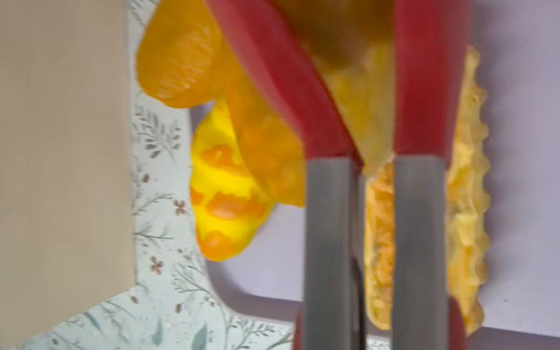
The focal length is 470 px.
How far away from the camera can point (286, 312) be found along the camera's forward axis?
12.24 inches

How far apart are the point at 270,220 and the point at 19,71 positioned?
0.572 ft

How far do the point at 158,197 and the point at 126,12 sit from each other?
13.2 cm

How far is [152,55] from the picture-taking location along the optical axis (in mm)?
274

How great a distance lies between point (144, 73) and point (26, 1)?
0.327 feet

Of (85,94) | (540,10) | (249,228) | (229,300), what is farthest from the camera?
(85,94)

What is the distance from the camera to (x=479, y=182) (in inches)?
7.70

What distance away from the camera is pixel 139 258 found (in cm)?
40.8

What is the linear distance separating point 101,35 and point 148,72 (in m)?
0.111

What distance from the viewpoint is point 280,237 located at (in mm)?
315

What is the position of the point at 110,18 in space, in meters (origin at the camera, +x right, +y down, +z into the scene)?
(-0.118, -0.108, 0.371)

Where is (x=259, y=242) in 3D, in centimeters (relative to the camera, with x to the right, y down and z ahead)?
(-1.0, 4.2, 32.6)

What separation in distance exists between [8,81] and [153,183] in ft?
0.363

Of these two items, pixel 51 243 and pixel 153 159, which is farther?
pixel 153 159

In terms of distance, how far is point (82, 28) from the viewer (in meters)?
0.353

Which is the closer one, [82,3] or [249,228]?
[249,228]

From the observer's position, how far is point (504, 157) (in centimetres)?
21.9

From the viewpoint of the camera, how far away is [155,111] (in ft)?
1.224

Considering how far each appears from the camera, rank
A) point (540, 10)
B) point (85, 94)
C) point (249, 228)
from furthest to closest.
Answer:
1. point (85, 94)
2. point (249, 228)
3. point (540, 10)

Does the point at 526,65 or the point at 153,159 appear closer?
the point at 526,65

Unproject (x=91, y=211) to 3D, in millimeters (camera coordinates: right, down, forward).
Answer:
(-131, 24, 377)

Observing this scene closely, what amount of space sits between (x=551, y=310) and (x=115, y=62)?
1.098 feet

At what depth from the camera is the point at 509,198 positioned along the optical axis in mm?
220
